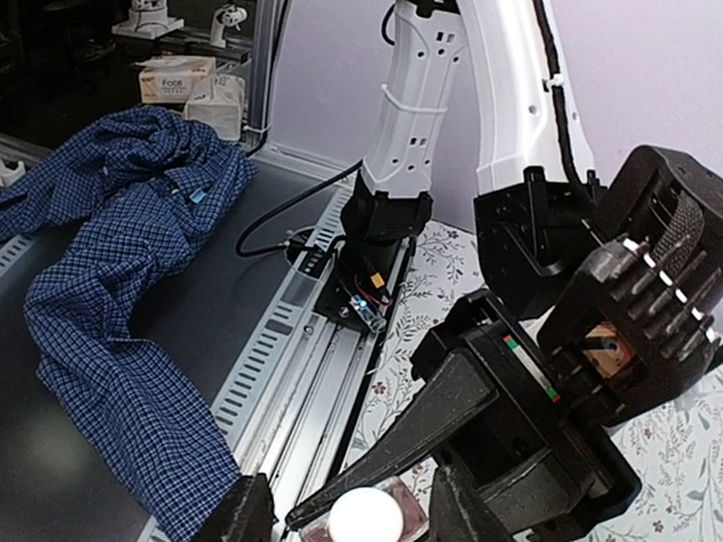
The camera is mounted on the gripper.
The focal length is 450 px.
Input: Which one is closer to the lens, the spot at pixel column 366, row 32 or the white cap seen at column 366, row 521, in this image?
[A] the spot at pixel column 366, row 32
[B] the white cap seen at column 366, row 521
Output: B
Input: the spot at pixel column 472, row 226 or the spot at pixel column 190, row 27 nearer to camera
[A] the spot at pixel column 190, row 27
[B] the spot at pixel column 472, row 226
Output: B
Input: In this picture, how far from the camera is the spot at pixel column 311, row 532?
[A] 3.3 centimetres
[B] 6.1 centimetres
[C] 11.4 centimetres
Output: C
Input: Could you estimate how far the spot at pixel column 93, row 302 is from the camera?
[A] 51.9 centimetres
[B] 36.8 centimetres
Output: B
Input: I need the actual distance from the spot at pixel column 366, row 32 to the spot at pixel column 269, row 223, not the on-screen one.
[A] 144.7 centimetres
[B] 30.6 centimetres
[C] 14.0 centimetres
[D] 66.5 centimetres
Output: B
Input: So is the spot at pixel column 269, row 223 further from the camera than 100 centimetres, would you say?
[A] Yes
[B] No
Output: B
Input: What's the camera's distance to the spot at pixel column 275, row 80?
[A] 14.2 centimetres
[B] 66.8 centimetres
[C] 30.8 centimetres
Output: B
